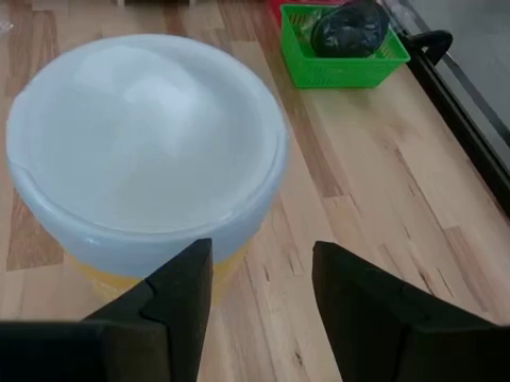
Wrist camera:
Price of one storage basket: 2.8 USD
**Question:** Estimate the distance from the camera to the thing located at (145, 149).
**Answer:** About 12.6 centimetres.

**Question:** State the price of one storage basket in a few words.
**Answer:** 2.8 USD

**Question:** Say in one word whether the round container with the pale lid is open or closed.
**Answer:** Closed

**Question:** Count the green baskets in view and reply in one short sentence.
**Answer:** There is one green basket.

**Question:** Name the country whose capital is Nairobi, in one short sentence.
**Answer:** Nairobi is the capital of Kenya.

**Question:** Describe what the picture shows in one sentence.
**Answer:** A round yellowish container with a pale bluish-white top stands on a wooden surface in front of two black gripper fingers, with a small green basket holding something dark near the top.

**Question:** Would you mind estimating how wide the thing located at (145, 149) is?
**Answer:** Maybe 10.6 centimetres.

